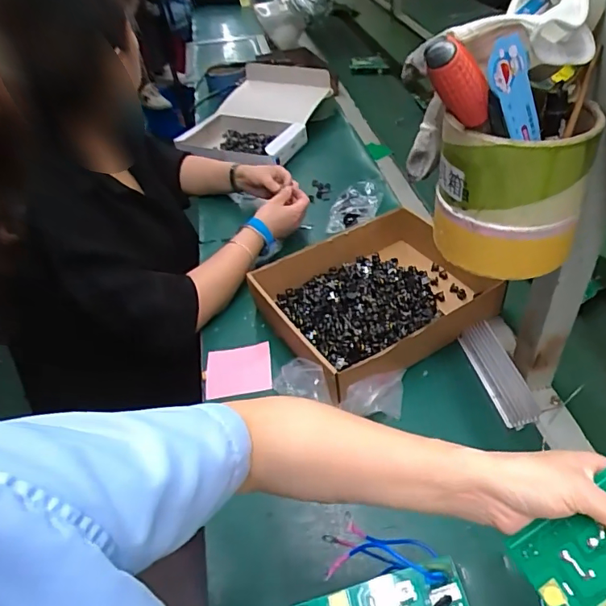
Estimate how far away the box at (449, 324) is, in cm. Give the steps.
Edge pixels: (324, 375), (506, 283)
Physical span ≈ 30.2 cm
Span in the image = √((506 − 324)² + (375 − 283)²) = 204 px
Focal length ≈ 480 px
Distance from the camera = focal length × physical span ÷ span in the image = 480 × 30.2 ÷ 204 = 71.1 cm
